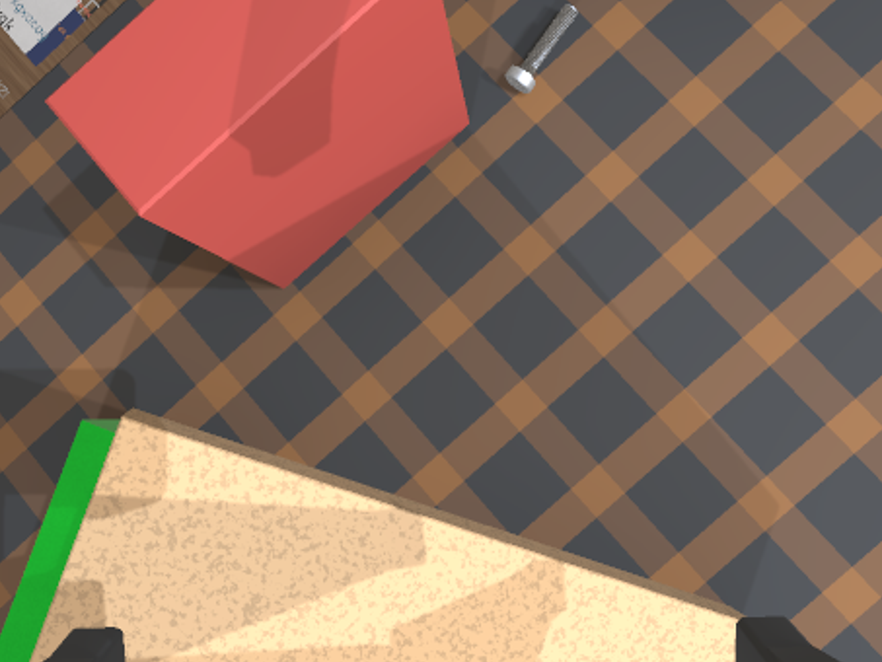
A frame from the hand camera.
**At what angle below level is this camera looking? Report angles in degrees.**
82

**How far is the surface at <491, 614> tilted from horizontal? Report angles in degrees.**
20

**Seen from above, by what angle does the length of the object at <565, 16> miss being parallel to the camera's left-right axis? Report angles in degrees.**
54

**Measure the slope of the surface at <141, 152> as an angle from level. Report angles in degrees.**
0

